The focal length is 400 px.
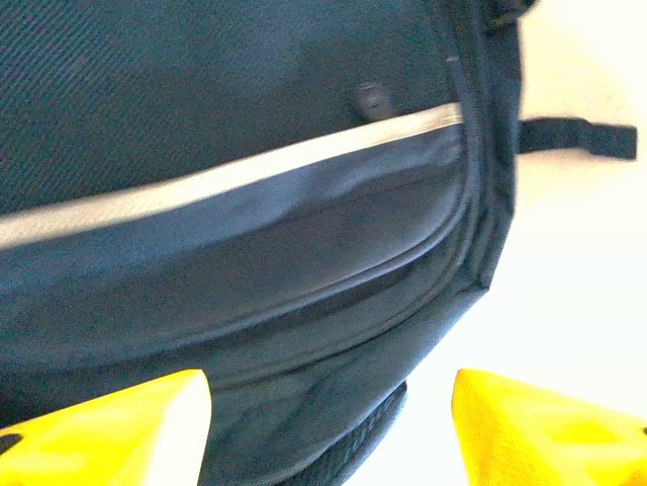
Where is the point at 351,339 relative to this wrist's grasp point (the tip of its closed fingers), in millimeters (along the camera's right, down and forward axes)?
(11, 10, 90)

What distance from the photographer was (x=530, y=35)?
272 mm

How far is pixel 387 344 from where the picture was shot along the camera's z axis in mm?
190

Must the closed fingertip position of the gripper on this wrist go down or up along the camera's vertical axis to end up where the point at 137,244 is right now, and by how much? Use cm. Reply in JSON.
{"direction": "up", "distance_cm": 3.4}

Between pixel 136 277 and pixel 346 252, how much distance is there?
8.3cm

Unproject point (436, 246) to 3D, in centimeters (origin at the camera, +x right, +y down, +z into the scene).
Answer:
(5.4, 0.2, 19.1)

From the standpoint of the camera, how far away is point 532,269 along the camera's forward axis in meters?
0.27

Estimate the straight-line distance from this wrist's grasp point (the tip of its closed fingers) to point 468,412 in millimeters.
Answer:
31

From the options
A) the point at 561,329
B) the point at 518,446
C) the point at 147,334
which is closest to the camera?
the point at 518,446

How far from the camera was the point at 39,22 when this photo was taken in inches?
5.44

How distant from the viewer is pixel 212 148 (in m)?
0.16

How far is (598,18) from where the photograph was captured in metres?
0.29

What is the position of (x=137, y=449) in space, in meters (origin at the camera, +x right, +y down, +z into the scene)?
(-0.029, 0.032, 0.062)

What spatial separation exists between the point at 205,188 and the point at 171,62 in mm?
51

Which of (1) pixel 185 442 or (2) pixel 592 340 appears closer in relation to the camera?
(1) pixel 185 442

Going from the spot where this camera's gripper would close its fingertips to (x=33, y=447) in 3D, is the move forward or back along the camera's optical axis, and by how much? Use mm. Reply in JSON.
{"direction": "back", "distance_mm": 32}

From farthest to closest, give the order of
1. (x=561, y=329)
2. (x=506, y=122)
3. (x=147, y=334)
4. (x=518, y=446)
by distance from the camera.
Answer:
(x=561, y=329) > (x=506, y=122) > (x=147, y=334) > (x=518, y=446)

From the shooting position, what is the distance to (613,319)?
0.29 m

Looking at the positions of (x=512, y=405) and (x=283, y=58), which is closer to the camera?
(x=512, y=405)

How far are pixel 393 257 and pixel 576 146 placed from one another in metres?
0.19

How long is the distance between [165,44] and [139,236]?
75 millimetres

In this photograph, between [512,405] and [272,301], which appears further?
[272,301]

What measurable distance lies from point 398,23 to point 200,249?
133 mm

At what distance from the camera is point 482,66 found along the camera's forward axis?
0.650 feet

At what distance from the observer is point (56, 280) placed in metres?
0.14

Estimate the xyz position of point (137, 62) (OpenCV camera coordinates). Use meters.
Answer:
(-0.071, -0.068, 0.149)

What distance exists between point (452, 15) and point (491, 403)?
0.18 meters
